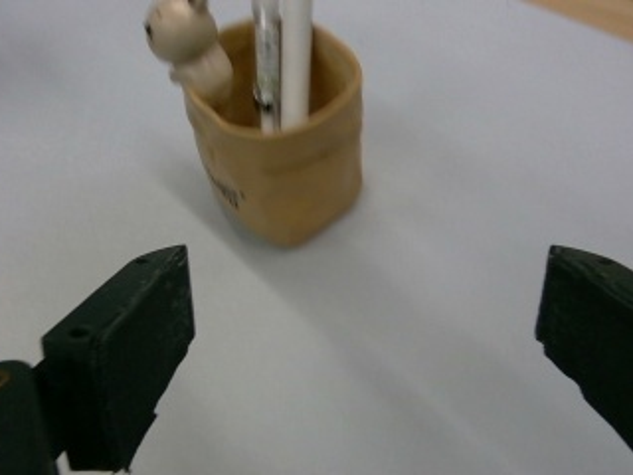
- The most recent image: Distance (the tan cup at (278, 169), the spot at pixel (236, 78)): 57 mm.
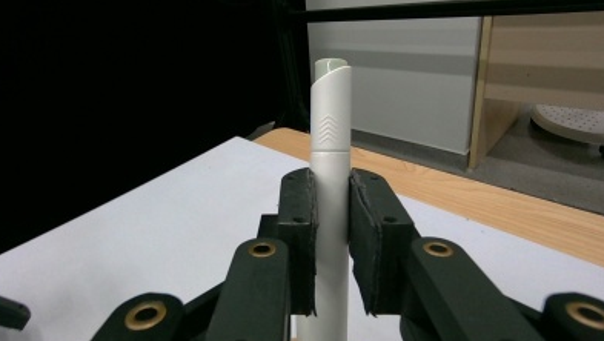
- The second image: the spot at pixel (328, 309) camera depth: 96 mm.
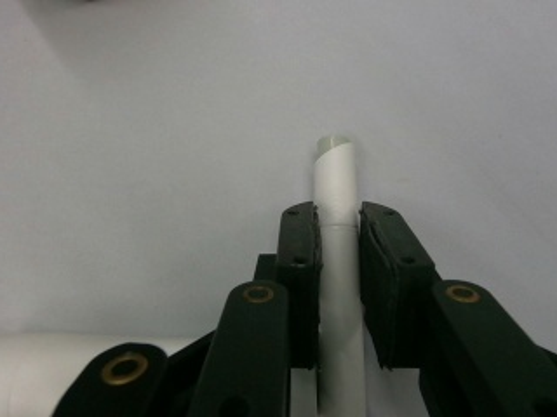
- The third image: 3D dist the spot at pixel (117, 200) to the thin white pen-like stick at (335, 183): 72 mm.
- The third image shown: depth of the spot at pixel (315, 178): 109 mm.
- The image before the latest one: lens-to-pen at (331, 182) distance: 95 mm.
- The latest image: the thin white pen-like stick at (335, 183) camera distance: 94 mm.
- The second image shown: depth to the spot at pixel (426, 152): 1533 mm.
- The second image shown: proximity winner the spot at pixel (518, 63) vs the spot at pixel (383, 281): The spot at pixel (383, 281).
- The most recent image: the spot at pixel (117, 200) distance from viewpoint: 124 mm.
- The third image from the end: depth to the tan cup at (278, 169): 166 mm.
